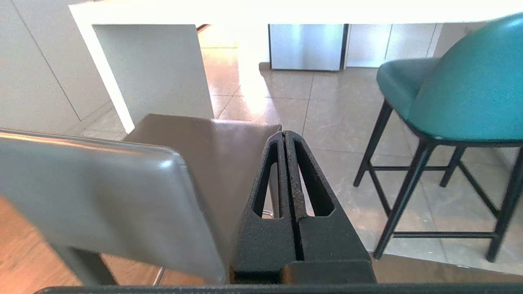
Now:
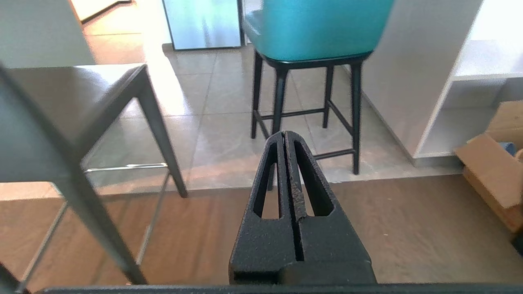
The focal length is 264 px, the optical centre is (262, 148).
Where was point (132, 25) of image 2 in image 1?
[232, 39]
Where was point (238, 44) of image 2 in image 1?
[336, 68]
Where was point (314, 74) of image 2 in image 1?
hidden
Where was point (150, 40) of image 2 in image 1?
[248, 58]
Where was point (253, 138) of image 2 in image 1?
[356, 186]
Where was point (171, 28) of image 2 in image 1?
[272, 47]
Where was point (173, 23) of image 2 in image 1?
[274, 44]
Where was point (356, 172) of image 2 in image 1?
[491, 259]
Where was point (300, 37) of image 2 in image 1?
[475, 117]
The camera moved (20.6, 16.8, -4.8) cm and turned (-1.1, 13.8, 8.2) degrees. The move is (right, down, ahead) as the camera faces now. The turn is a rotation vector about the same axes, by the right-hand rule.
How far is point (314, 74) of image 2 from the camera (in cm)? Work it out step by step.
Same point in image 1: hidden, so can't triangulate
Depth by eye ≈ 201.3 cm
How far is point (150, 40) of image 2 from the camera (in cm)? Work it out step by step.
Same point in image 1: (248, 58)
Lens distortion: small
Corrected for the turn = (248, 58) rotated by (1.1, -13.8, -8.2) degrees = (168, 55)
Shift in x = 168 − 150 = 18 px
Pixels from centre = 168 − 262 = -94 px
Depth = (focal length × move right − pixels from centre × move ahead) ÷ shift = (264 × 20.6 − (-94) × (-4.8)) ÷ 18 = (5438.4 − 451.2) ÷ 18 = 4987.2 ÷ 18 = 277.1 cm
